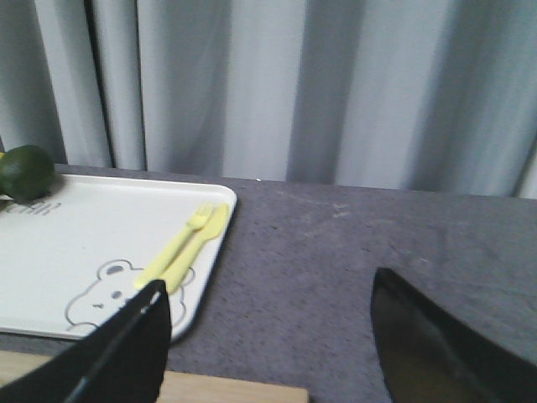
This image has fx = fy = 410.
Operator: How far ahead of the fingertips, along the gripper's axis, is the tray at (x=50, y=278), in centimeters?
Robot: Roughly 27.6 centimeters
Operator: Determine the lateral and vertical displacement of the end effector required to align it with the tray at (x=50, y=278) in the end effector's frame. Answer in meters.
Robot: 0.230 meters left, 0.166 meters down
